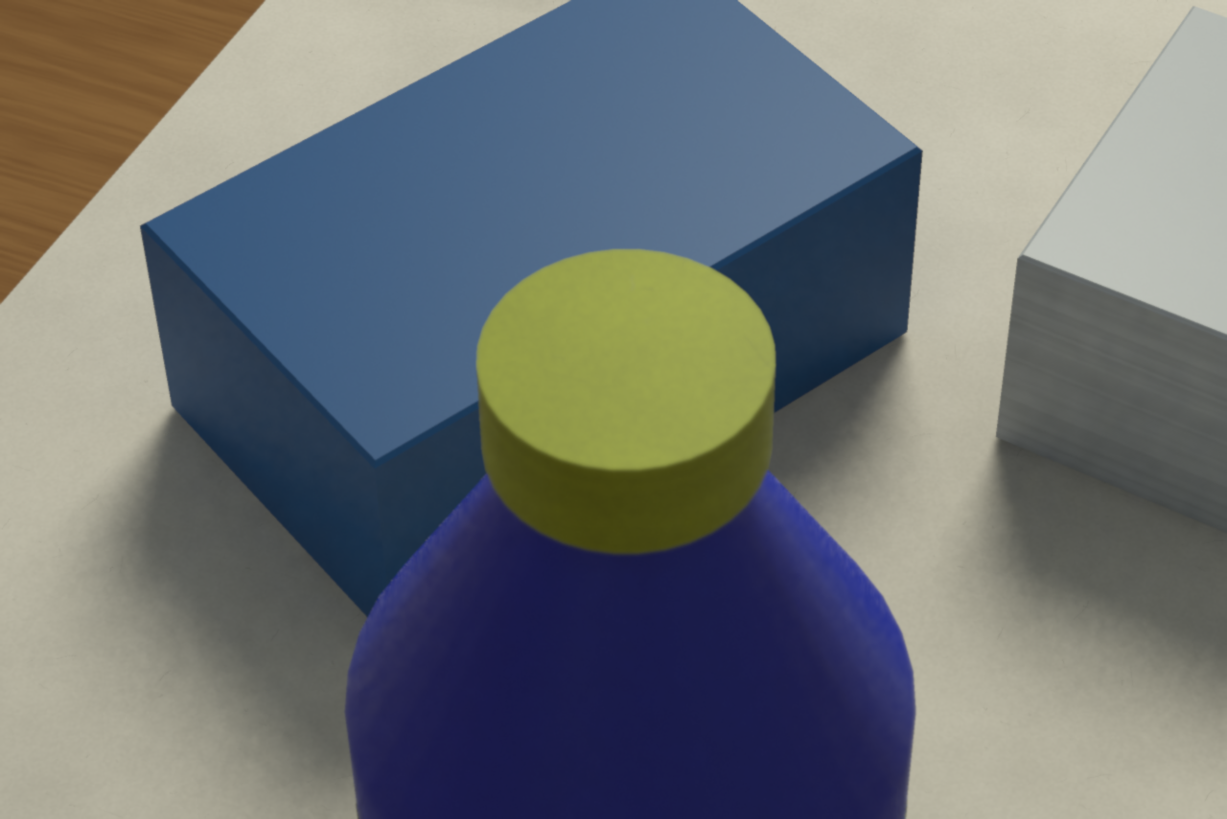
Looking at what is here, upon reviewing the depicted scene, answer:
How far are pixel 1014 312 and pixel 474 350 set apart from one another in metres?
0.093

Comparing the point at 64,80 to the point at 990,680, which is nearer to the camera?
the point at 990,680

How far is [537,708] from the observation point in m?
0.327

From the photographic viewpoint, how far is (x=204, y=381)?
1.756ft

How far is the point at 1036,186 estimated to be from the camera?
1.946 feet

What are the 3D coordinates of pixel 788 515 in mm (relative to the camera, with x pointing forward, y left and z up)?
(335, -19, -11)

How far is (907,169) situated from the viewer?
534 millimetres

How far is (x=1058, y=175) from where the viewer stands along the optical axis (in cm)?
59.5

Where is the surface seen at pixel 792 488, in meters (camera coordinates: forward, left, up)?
(0.544, -0.031, -0.014)

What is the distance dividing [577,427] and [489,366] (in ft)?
0.039

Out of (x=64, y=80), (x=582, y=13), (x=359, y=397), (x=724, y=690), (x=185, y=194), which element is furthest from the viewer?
(x=64, y=80)

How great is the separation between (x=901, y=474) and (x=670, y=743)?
22.6 centimetres

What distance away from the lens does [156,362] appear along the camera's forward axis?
566 millimetres

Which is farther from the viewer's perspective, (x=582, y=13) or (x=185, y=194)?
(x=185, y=194)

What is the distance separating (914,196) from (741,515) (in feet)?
0.740

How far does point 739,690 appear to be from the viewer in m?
0.327

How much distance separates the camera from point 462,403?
495 millimetres
